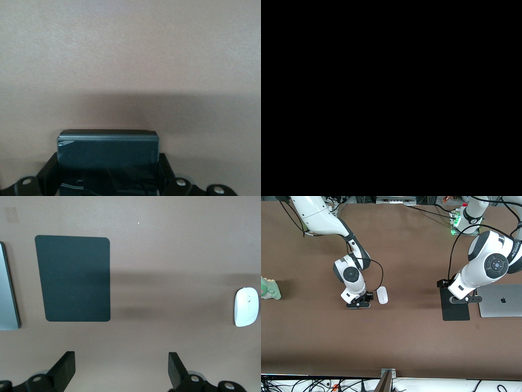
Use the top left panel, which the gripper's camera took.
Seen from the camera, the black phone at 108,152 lies at a depth of 13 cm.
Seen from the camera, the surface at 89,68 lies at a depth of 14 cm.
Seen from the camera, the surface at 170,132 lies at a depth of 15 cm.
Seen from the camera, the surface at 252,70 lies at a depth of 15 cm.
Seen from the camera, the surface at 170,117 lies at a depth of 15 cm.
Seen from the camera, the surface at 152,25 lies at a depth of 14 cm.
The camera is separated from the surface at 185,88 by 15 cm.
The surface at 151,45 appears at a camera distance of 14 cm.
